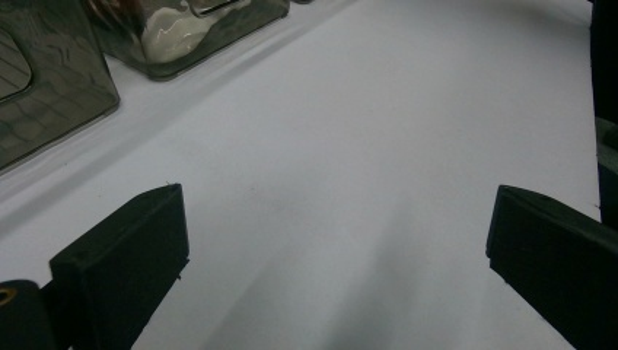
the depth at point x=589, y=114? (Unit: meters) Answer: That's 0.243 m.
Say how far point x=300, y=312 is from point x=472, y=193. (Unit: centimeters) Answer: They're about 11.7 cm apart.
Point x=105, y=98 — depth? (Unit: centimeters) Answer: Roughly 17.2 cm.
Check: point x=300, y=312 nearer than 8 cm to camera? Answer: nope
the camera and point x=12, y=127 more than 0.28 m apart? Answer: nope
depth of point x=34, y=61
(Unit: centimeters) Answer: Close to 13.5 cm.
